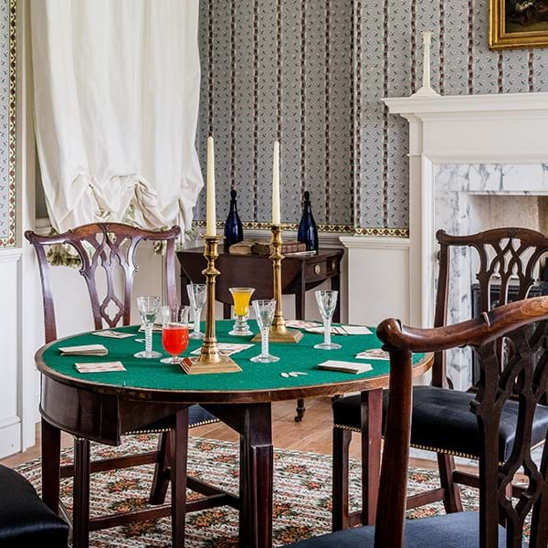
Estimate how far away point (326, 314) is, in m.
2.549
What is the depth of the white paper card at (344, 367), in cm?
221.1
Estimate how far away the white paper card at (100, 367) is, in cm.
221.3
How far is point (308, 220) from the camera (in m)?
4.676
